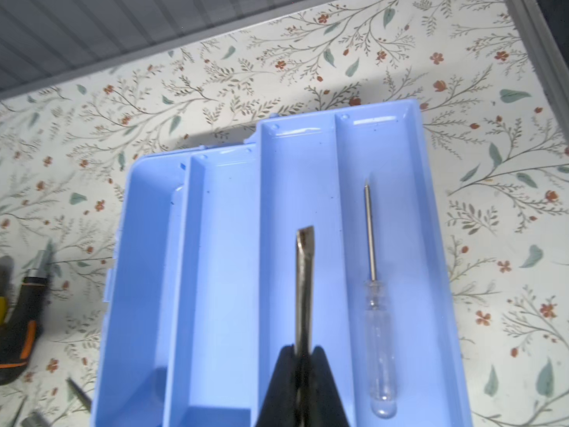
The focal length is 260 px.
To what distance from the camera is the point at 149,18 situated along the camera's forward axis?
45.0cm

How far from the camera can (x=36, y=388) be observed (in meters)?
0.357

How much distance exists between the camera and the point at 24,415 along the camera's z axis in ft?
1.154

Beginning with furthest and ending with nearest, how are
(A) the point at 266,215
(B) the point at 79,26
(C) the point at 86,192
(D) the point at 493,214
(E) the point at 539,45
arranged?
1. (B) the point at 79,26
2. (C) the point at 86,192
3. (E) the point at 539,45
4. (D) the point at 493,214
5. (A) the point at 266,215

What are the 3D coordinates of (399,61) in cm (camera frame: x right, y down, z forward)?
(15.5, -19.0, 33.7)

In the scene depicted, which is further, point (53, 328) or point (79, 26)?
point (79, 26)

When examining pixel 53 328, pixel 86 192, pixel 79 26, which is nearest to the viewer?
pixel 53 328

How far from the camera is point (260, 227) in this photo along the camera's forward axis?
0.192 m

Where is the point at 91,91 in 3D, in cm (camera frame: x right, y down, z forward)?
(-32.6, -19.5, 47.1)

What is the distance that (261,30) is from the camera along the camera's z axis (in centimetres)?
41.0

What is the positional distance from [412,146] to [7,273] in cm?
56.7

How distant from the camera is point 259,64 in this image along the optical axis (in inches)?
15.58

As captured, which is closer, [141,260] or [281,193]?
[281,193]

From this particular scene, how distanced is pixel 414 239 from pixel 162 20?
0.517 meters

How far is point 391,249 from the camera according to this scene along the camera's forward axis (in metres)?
0.179

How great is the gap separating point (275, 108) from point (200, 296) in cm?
25.1

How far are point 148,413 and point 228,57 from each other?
0.446m

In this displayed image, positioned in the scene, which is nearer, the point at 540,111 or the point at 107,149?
the point at 540,111

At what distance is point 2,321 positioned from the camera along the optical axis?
1.293 feet

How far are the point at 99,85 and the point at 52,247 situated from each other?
261mm

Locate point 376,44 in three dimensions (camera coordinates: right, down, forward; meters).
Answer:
(0.130, -0.221, 0.353)

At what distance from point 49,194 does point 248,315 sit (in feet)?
1.338

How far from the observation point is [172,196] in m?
0.370
